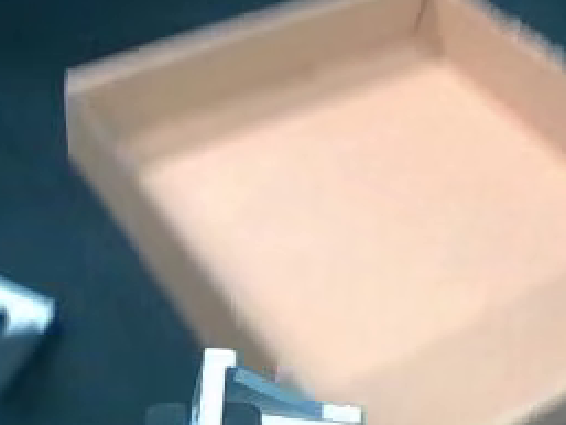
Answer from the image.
camera-to-surface at <95, 84> distance	0.347 meters.
measured depth of the surface at <305, 131>	0.399 meters.
sensor-to-surface at <260, 216> distance	0.359 meters.
